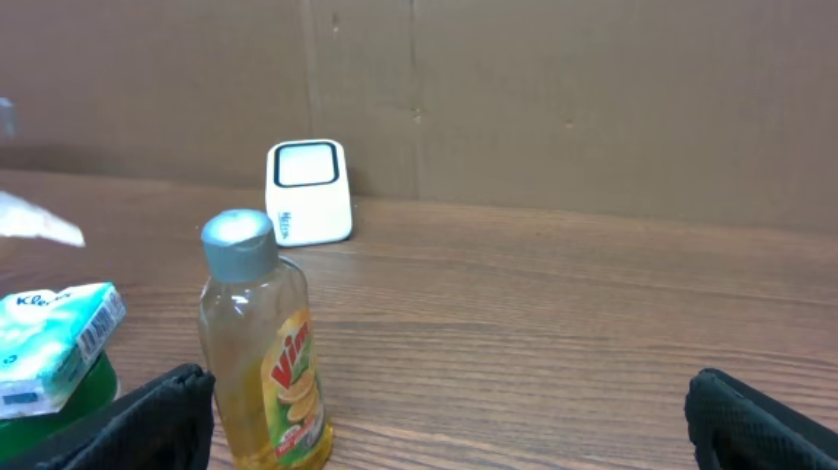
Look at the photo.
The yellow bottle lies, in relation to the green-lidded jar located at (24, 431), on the right side of it in the image.
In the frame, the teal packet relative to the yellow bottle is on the left.
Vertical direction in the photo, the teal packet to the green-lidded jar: down.
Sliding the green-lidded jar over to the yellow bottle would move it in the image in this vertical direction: up.
